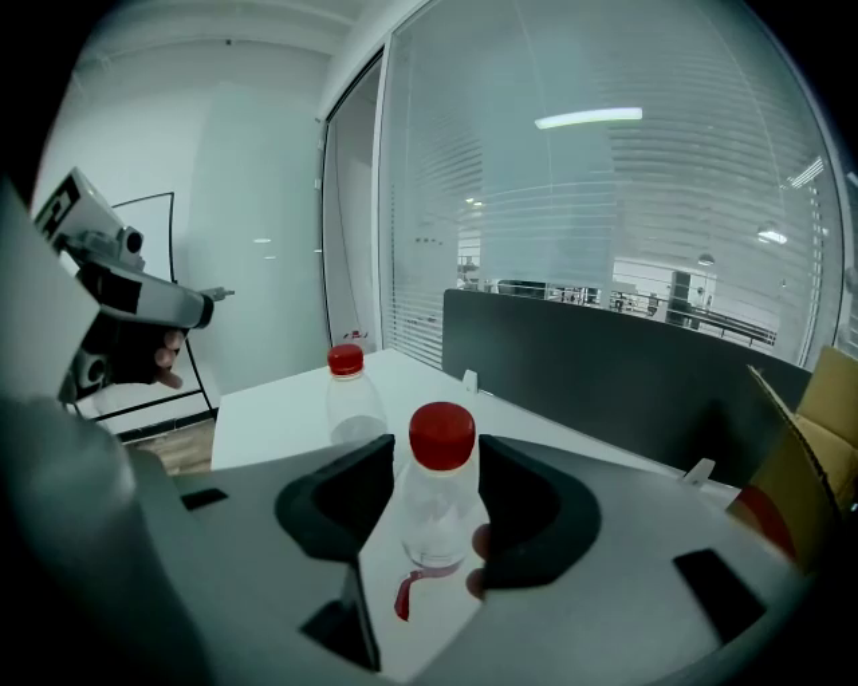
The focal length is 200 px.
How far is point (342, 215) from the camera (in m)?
1.61
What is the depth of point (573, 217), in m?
0.33
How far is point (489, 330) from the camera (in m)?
0.44
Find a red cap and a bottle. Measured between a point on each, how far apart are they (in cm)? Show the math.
Red cap: at (443, 432), depth ≈ 9.5 cm
Bottle: at (355, 413), depth ≈ 17.4 cm
Gap across the image ≈ 7.9 cm
Depth gap = 17.4 − 9.5 = 7.9 cm
Distance = √(gap across the image² + depth gap²) = √(7.9² + 7.9²) = 11.2 cm
